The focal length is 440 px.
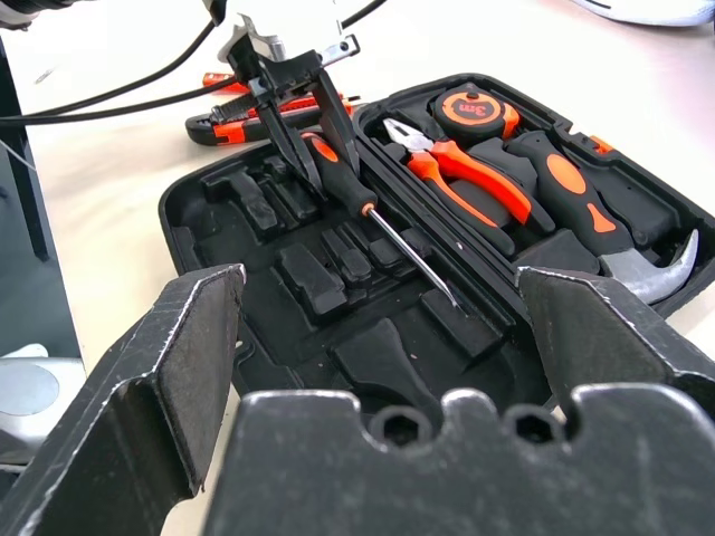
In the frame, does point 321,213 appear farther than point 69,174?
No

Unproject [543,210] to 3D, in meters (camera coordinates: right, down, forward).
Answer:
(0.119, -0.033, 0.281)

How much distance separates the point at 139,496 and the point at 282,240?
0.769ft

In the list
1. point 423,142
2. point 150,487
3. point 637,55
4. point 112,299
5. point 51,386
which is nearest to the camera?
point 150,487

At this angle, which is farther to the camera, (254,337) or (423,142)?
(423,142)

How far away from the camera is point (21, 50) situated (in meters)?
0.48

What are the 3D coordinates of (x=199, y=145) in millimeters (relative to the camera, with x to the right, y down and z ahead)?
(-129, -97, 368)

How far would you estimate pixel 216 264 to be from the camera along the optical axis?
0.915 ft

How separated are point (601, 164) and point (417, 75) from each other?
0.672 ft

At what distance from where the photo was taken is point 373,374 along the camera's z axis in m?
0.21

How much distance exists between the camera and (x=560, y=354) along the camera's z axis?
0.278 ft

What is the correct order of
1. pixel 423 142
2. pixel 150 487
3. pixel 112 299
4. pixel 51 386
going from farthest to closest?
pixel 51 386
pixel 423 142
pixel 112 299
pixel 150 487

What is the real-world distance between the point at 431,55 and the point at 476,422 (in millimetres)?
481

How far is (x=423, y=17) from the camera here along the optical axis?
522mm

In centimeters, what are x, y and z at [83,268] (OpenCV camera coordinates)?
(-18.0, 0.4, 29.2)

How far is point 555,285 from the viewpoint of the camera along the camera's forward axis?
3.41 inches

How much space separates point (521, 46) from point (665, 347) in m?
0.50

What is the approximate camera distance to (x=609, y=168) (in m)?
0.30

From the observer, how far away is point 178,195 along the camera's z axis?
0.29m

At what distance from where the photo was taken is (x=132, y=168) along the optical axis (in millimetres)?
355

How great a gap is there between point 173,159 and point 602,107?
37.3 cm

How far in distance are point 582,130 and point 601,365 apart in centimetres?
36.1

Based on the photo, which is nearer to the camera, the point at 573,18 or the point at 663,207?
the point at 663,207
